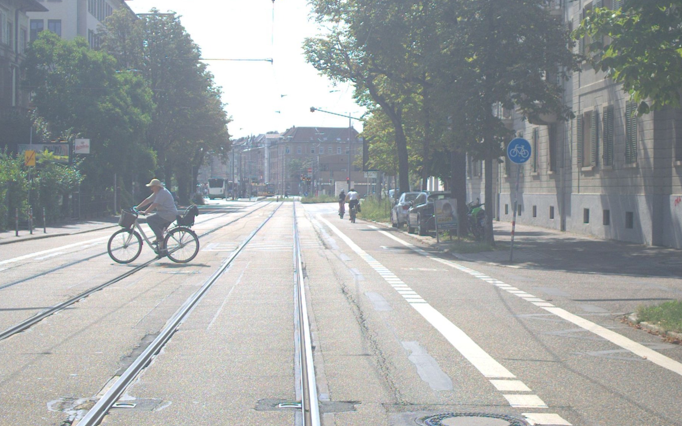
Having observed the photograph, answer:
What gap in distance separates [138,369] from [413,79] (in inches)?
1173

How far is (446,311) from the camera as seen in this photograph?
16.4 m

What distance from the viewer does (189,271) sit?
23.6 m

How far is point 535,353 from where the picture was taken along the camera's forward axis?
1242 centimetres

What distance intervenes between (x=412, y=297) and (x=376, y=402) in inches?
351

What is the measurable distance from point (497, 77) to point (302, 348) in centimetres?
2363

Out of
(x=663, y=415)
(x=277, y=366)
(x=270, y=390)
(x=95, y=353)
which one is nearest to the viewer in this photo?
(x=663, y=415)

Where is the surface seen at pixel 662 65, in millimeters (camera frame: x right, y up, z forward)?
(3764, 1714, 15276)

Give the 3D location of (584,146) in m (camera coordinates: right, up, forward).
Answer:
(7.85, 2.14, 42.12)

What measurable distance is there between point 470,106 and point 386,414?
24.7 metres

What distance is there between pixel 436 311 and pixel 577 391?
6.30 m

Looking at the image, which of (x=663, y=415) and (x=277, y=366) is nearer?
(x=663, y=415)

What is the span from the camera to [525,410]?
30.3 ft

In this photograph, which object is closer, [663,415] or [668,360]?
[663,415]

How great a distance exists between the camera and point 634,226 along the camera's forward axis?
3572 cm

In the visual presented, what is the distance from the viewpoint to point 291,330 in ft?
46.3

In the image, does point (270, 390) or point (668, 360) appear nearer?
point (270, 390)

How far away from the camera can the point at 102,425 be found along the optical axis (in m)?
8.58

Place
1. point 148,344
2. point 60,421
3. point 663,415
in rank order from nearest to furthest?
point 60,421, point 663,415, point 148,344

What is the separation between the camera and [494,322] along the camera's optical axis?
15270 millimetres

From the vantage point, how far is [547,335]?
1389cm

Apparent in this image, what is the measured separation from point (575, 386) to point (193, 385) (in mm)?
3023

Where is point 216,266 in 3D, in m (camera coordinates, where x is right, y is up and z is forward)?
(-2.38, -1.03, 24.91)
